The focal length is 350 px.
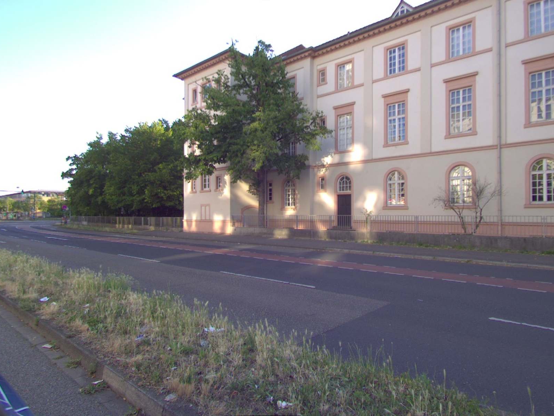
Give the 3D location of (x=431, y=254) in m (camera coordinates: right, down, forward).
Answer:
(5.93, 1.73, 13.42)

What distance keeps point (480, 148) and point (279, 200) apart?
1352 centimetres

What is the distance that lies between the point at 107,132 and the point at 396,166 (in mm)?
32837

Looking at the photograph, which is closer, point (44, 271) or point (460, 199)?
point (44, 271)

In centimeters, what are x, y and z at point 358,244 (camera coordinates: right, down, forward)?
(399, 175, 1710)

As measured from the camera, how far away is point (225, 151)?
22.2 m

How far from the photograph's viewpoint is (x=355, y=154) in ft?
75.0

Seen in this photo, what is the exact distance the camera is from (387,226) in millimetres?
21258

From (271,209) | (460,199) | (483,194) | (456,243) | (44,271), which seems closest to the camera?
(44,271)

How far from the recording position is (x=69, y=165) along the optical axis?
4223 cm

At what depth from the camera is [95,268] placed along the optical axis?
31.4ft

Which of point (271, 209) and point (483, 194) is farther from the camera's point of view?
point (271, 209)

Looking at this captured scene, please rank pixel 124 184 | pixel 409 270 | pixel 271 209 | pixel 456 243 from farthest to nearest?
pixel 124 184 → pixel 271 209 → pixel 456 243 → pixel 409 270

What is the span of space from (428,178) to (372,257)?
28.6 ft

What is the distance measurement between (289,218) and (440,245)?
1216cm

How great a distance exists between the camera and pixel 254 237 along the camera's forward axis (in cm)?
2218

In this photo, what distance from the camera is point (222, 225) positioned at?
25.1 meters

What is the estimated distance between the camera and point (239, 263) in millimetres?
10595

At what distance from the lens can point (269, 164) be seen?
2269cm

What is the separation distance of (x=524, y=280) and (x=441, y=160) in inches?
478

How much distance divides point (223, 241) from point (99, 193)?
2400 cm

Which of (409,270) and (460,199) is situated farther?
(460,199)

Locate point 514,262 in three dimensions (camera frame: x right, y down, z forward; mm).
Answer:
(7625, 1698, 11336)
